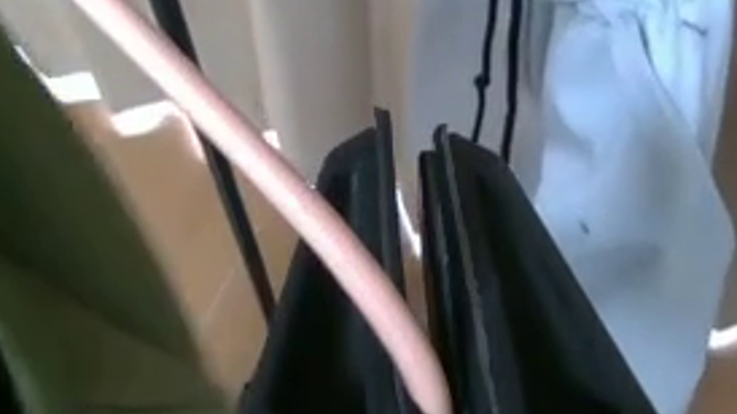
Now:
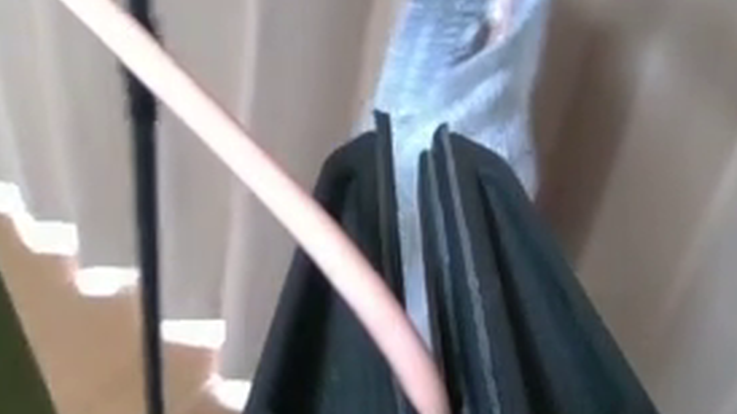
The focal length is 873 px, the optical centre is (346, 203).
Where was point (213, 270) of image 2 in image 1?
[247, 85]
